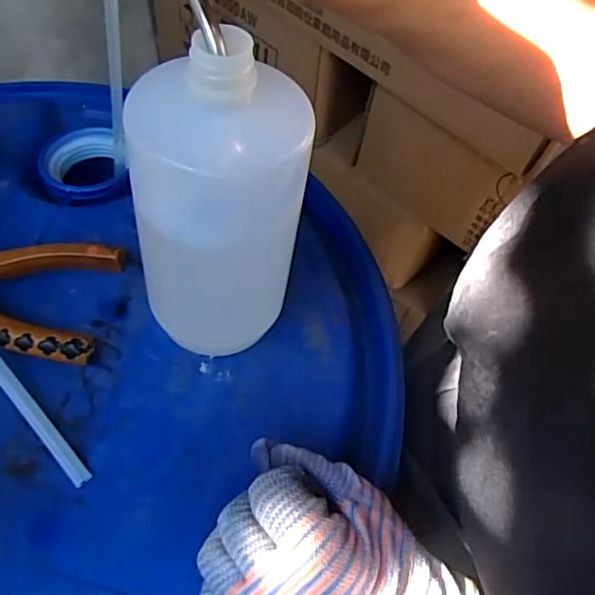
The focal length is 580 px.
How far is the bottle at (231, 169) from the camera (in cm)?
30.9
